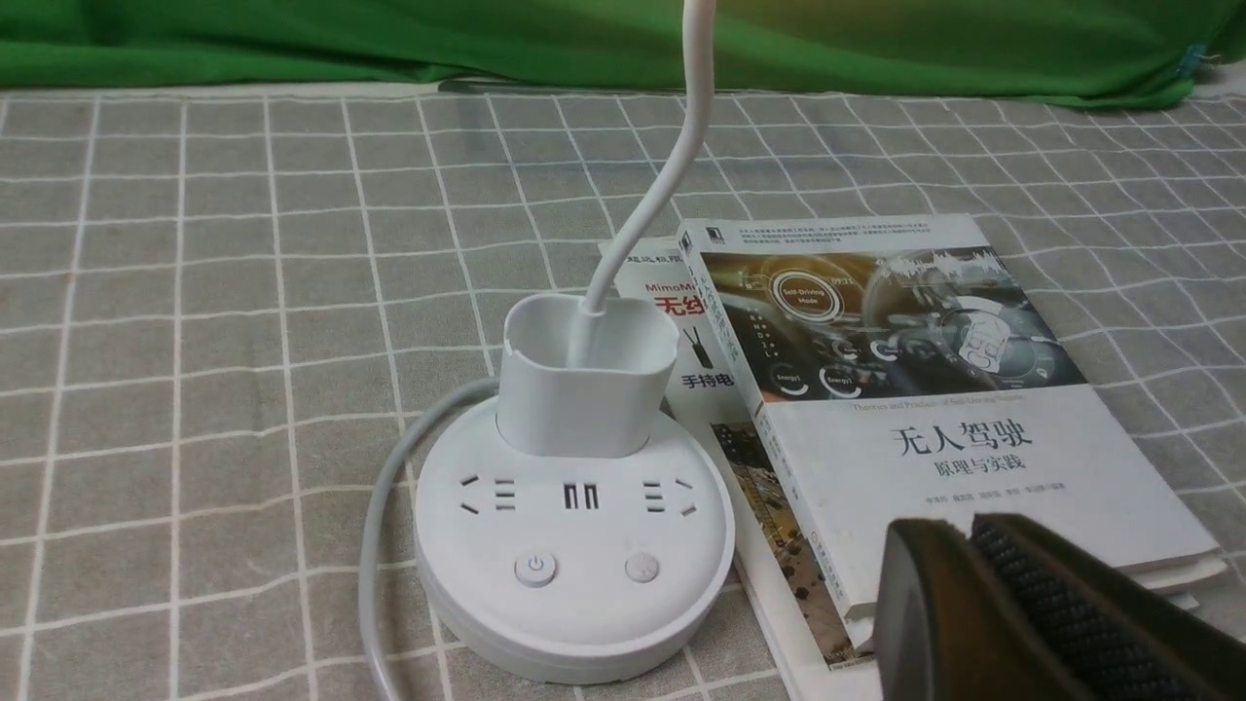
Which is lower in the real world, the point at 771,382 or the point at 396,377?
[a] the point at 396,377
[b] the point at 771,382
a
